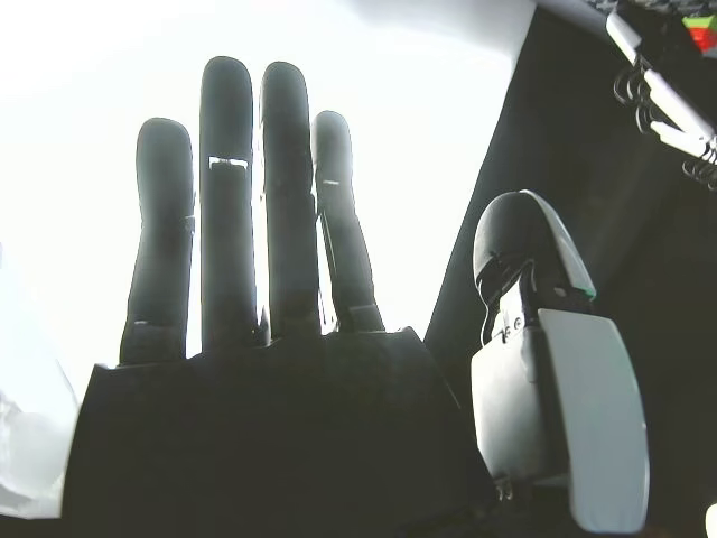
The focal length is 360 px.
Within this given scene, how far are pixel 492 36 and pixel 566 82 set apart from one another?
0.156 metres

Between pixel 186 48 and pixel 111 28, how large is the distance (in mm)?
66

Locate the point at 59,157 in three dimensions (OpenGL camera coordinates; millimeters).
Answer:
(-306, 134, -346)

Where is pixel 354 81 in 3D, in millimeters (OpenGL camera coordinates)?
(-7, 252, -427)

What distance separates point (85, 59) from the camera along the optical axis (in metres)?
0.318

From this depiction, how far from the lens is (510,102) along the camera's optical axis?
0.543m

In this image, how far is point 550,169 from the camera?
0.594 m

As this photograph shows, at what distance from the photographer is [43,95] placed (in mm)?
317

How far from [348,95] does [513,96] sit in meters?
0.281

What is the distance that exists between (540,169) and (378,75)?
0.329m

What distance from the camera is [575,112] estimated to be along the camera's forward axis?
21.99 inches

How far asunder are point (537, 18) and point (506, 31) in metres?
0.061

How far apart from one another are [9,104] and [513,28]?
613mm

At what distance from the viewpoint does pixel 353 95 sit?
43.4cm

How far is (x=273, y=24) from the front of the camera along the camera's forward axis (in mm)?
364

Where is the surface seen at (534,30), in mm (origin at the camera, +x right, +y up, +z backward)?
(259, 382, -506)

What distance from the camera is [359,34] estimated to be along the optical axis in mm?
404

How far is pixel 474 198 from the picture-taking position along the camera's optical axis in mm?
602

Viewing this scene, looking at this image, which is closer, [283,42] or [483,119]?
[283,42]

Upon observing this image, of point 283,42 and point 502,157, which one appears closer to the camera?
point 283,42
